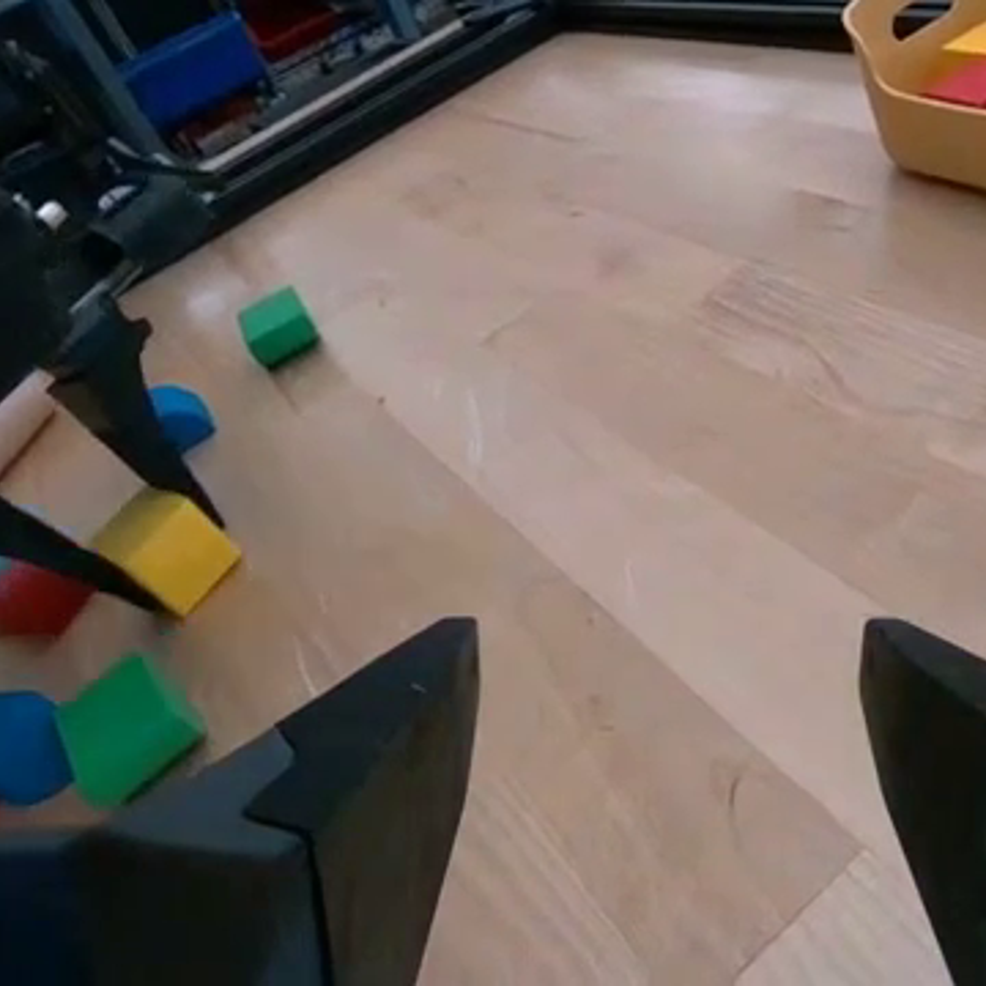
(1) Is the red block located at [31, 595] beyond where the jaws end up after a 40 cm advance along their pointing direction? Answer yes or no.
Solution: no
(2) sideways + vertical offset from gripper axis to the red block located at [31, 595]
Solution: left: 20.8 cm and down: 8.9 cm
